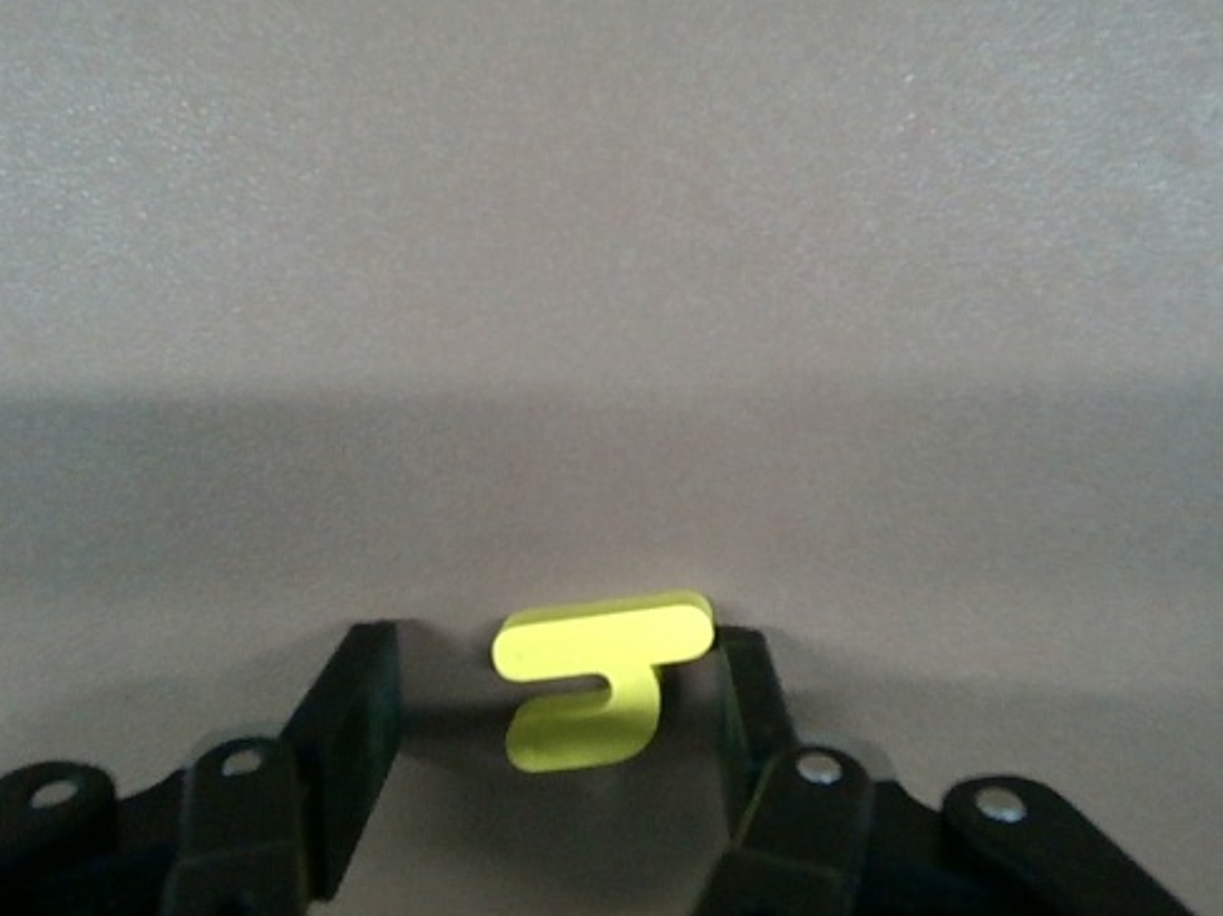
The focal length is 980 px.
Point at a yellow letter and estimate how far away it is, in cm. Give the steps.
Location: (617, 640)
Edges: (598, 603), (618, 761)
Apparent span = sqrt((618 - 598)^2 + (761 - 603)^2) = 159 px
Actual span ≈ 2.5 cm
Depth = focal length * actual span / apparent span = 980 * 2.5 / 159 = 15.4 cm
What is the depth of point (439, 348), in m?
0.151
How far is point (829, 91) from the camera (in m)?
0.149
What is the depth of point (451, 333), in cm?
15.1
